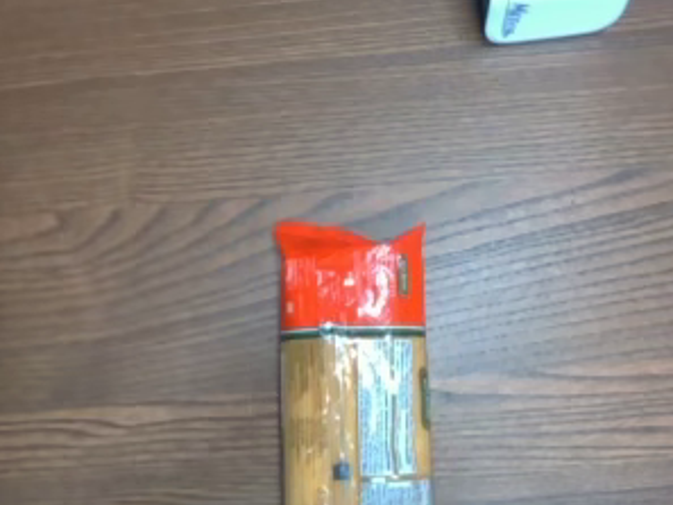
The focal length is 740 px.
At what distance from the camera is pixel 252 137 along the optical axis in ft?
1.573

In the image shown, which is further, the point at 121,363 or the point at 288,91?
the point at 288,91

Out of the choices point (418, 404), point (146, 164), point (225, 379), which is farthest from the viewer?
point (146, 164)

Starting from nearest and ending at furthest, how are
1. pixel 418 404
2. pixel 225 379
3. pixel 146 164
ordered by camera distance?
pixel 418 404, pixel 225 379, pixel 146 164

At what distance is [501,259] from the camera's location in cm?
45.7

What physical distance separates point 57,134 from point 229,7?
0.142m

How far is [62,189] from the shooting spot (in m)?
0.478

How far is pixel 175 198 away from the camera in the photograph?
0.473m

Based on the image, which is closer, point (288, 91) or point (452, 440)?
point (452, 440)

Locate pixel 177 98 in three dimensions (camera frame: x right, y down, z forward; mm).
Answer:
(-104, -101, 487)

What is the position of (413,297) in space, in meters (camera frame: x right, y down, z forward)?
(0.046, 0.027, 0.433)

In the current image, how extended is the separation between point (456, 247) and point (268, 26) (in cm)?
19.5

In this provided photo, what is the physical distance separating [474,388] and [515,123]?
0.172 meters

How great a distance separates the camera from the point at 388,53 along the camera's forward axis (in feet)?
1.597

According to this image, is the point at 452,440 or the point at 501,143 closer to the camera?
the point at 452,440

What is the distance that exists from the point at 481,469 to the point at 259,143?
245mm

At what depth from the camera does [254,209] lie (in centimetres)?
47.0

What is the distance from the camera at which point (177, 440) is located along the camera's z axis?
1.456 feet

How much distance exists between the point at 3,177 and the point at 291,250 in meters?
0.197

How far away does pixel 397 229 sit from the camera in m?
0.463

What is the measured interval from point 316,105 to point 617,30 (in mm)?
207

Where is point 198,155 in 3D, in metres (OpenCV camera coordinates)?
(-0.089, -0.063, 0.479)

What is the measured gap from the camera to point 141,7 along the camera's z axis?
1.642ft
